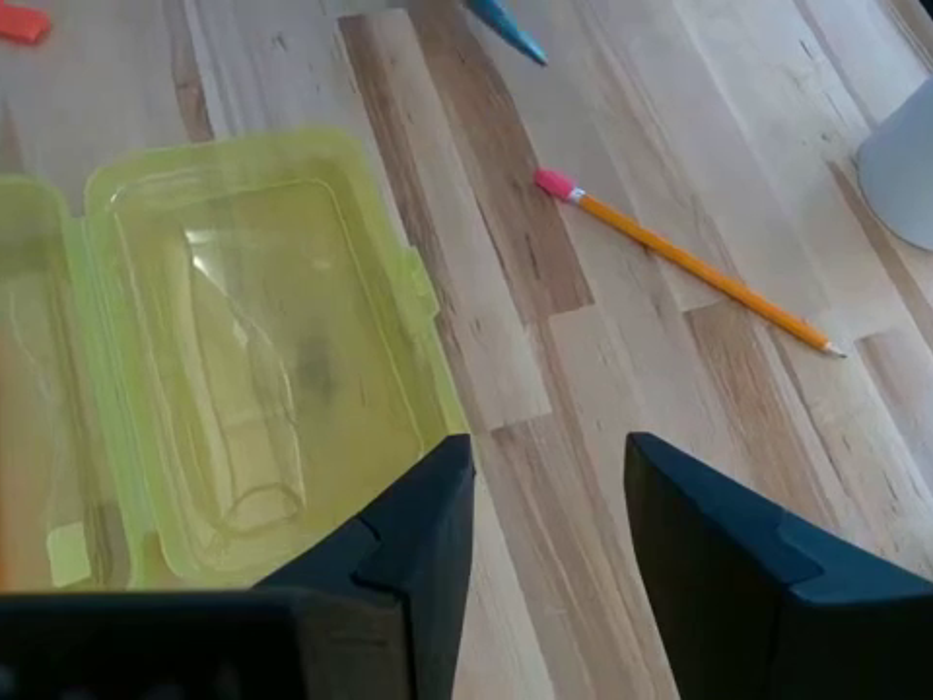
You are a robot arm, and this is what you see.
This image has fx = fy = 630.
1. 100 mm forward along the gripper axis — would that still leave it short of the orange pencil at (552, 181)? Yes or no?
Yes.
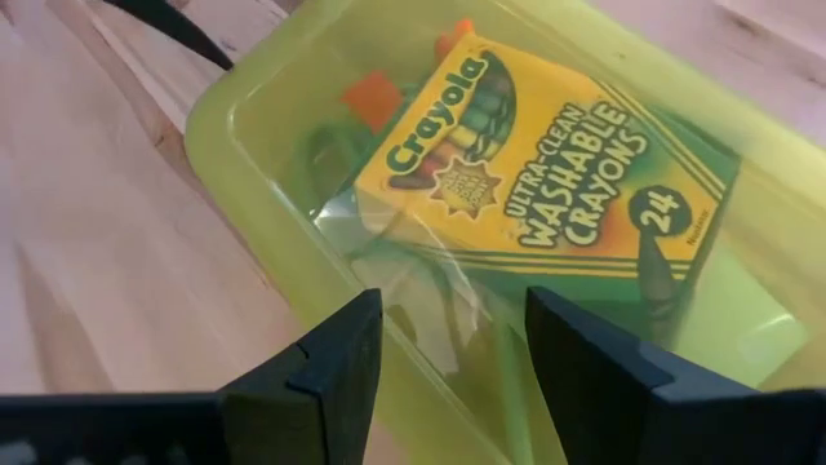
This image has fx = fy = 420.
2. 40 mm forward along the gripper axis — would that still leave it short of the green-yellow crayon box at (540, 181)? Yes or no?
Yes.
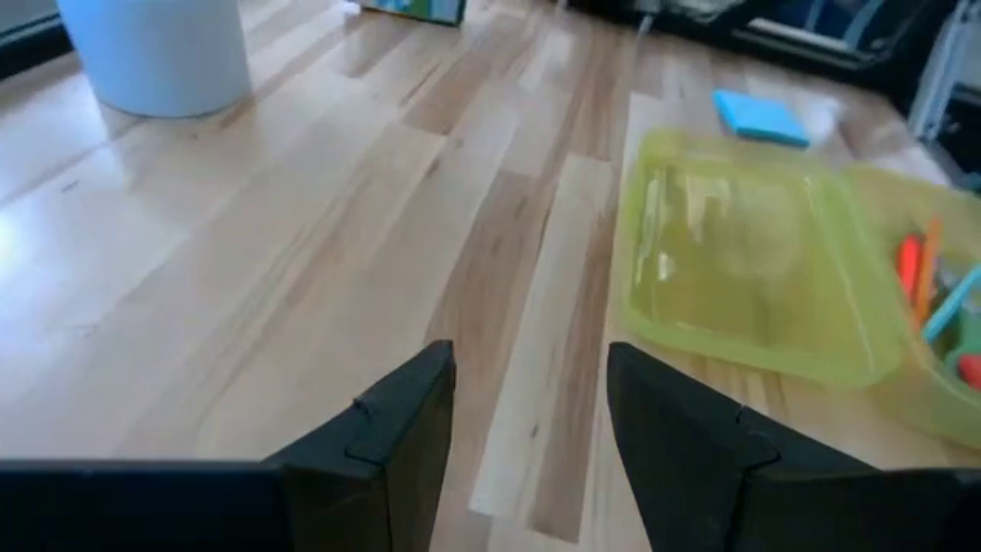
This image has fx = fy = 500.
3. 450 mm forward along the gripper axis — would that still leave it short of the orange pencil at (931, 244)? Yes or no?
No.
